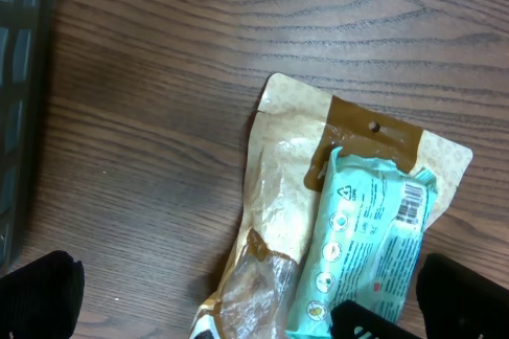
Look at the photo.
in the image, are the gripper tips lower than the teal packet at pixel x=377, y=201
yes
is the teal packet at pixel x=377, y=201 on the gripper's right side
yes
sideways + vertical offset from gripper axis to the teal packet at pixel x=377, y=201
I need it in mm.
right 83 millimeters, then down 43 millimeters
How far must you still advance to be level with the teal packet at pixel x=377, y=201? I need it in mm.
97 millimeters
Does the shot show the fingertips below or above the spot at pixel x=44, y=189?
below
